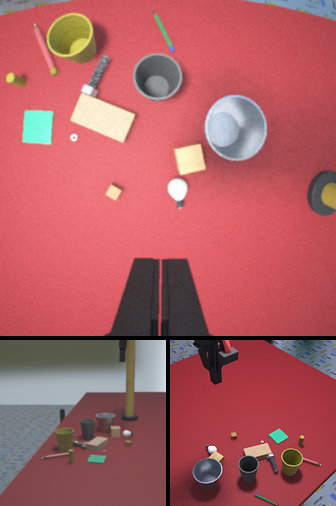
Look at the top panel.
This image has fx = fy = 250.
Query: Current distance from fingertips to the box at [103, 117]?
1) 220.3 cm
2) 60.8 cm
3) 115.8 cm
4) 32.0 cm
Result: 4
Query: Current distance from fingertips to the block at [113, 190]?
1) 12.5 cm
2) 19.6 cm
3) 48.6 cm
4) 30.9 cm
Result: 4
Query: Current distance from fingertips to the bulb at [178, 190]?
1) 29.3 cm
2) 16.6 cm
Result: 1
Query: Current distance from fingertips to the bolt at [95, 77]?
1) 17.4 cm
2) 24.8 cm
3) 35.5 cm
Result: 3
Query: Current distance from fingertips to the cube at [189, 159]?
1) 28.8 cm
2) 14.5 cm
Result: 1
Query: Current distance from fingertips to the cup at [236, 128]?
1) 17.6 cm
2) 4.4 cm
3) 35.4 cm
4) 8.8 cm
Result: 3
